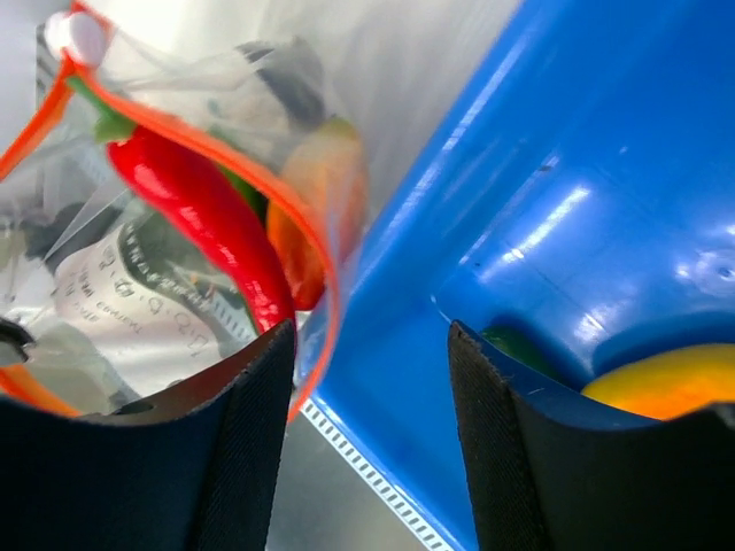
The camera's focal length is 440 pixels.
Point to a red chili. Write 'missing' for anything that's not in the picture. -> 208,224
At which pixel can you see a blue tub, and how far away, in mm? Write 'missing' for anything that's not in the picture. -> 552,173, 278 mm
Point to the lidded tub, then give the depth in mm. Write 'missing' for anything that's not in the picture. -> missing
